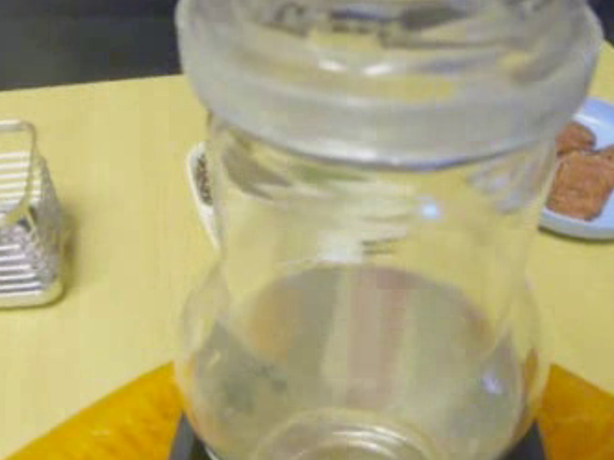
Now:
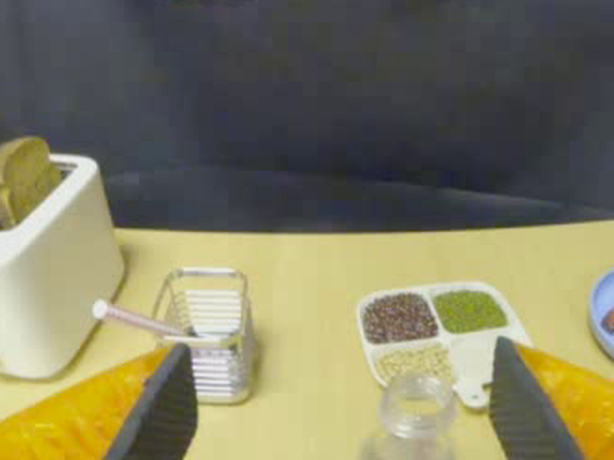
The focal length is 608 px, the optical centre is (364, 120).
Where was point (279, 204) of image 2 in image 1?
[92, 62]
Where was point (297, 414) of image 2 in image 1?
[125, 309]
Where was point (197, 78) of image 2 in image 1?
out of view
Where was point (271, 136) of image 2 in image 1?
out of view
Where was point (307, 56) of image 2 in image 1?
out of view
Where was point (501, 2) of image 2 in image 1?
out of view
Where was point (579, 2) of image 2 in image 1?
out of view
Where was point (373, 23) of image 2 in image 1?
out of view
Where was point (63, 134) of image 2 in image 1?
out of view
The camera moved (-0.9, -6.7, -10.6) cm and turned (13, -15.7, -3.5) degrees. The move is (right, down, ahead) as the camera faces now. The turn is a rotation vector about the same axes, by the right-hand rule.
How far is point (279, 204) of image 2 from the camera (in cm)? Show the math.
Match in image 1: (92, 62)
Lens distortion: too large to triangulate
Depth by eye ~ 83.0 cm
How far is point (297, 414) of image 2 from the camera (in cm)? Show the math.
Match in image 1: (125, 309)
Lens distortion: too large to triangulate
Depth by eye ~ 41.5 cm
